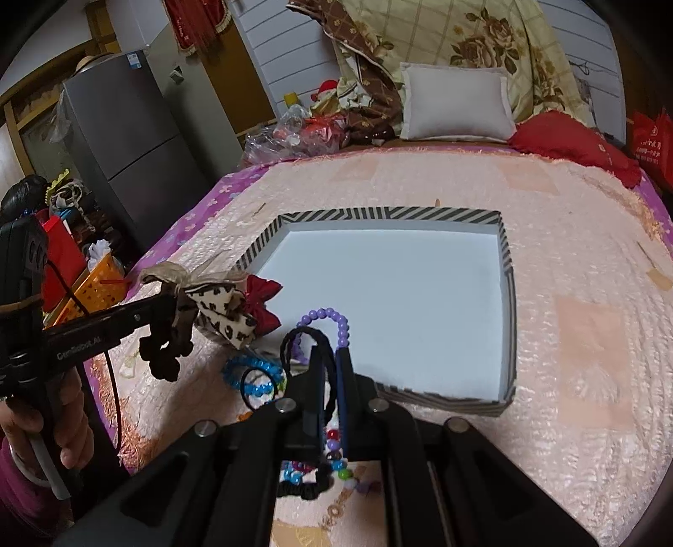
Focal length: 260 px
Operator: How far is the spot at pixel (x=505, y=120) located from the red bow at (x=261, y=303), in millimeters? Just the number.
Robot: 898
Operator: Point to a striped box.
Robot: (x=507, y=303)
